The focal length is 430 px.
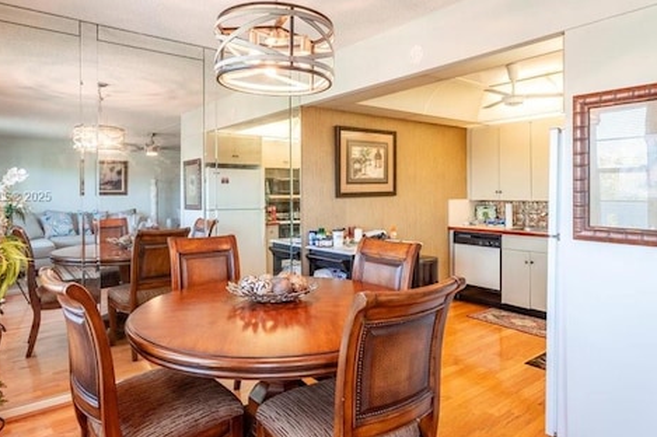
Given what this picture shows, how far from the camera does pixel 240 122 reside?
4.06m

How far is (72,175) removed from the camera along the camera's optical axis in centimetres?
287

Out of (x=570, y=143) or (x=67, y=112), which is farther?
(x=67, y=112)

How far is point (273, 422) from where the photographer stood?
5.15ft

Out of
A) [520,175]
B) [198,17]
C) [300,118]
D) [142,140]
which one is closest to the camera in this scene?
[198,17]

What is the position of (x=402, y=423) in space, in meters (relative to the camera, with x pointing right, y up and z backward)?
(0.24, -0.66, -1.42)

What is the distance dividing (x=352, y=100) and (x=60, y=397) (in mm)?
3128

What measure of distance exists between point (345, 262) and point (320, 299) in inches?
70.5

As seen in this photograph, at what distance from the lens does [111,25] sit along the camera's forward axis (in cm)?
290

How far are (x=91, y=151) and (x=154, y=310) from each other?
65.2 inches

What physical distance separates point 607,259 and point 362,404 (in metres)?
1.46

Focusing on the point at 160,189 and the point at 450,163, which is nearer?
the point at 160,189

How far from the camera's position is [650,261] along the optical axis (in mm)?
1915

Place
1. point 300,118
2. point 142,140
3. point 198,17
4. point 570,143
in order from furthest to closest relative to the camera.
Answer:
1. point 300,118
2. point 142,140
3. point 198,17
4. point 570,143

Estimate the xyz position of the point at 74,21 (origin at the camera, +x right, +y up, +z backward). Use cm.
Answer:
(-172, 134, -281)

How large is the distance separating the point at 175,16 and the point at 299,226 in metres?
2.11

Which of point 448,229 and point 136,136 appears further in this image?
point 448,229

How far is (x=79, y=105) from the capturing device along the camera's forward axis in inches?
116

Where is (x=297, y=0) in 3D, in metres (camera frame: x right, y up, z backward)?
(-0.19, 1.34, -2.56)

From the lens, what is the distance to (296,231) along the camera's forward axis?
4198 mm

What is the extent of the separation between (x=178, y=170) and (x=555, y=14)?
2873mm

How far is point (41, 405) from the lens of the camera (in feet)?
8.99

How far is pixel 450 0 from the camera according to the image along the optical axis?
8.49 ft
